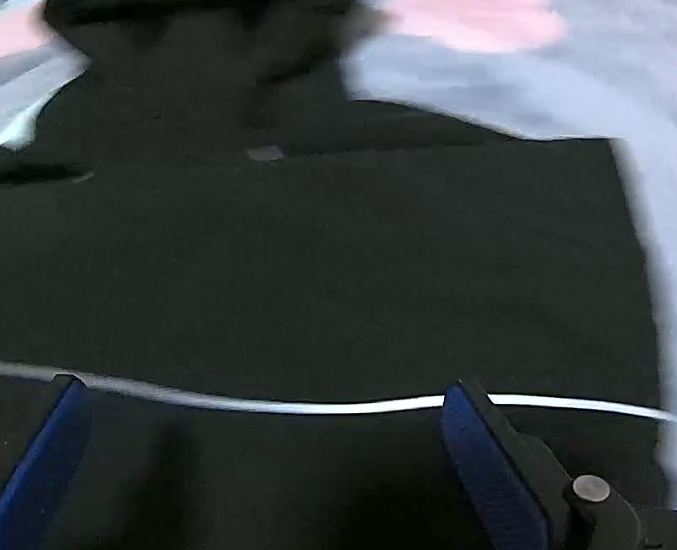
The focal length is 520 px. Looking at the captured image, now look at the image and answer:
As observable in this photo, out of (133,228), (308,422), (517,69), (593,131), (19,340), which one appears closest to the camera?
(308,422)

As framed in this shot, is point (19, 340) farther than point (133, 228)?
No

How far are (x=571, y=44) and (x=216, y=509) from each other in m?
0.376

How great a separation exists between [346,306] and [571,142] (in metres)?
0.146

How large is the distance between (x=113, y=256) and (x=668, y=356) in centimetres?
24.8

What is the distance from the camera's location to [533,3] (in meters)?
0.375

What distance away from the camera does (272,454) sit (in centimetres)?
16.1

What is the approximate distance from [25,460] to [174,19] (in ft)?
1.230

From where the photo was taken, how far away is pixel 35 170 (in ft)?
0.944

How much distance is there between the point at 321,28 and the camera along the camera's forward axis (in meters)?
0.316

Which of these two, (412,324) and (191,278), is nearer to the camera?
(412,324)

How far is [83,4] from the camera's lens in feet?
1.150

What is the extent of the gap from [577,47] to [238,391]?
0.340m

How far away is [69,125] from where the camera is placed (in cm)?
30.2

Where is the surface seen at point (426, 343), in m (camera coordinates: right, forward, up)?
(0.030, 0.175, -0.023)

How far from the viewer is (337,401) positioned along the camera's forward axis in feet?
0.550

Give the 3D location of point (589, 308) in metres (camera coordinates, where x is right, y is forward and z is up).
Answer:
(0.093, 0.175, -0.013)

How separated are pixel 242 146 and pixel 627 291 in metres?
0.208

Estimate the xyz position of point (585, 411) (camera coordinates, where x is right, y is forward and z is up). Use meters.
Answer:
(0.080, 0.150, -0.044)

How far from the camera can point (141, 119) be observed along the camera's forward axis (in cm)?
29.9

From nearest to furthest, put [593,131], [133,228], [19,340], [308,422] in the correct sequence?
[308,422], [19,340], [133,228], [593,131]

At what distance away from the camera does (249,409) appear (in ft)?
0.560

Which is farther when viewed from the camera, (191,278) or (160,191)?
(160,191)
